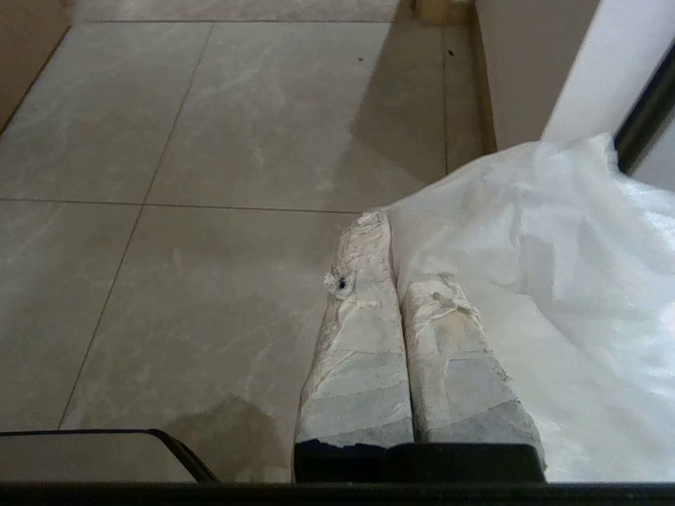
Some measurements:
I want to know how far pixel 261,279 is from the camera.
(a) 32.5 inches
(b) 16.3 inches
(a) 32.5 inches
Find which of pixel 109,195 and pixel 203,47 lies farther from the camera.
(a) pixel 109,195
(b) pixel 203,47
(b) pixel 203,47
So how far away from us is pixel 159,325 in this picture?
(a) 31.3 inches
(b) 17.8 inches
(a) 31.3 inches
Of pixel 189,20 and pixel 156,143, which lies nearer to the camera?
(a) pixel 189,20
(b) pixel 156,143
(b) pixel 156,143
Estimate the distance from the camera to pixel 602,78.
(a) 30.5 inches
(b) 14.4 inches
(c) 21.0 inches
(c) 21.0 inches
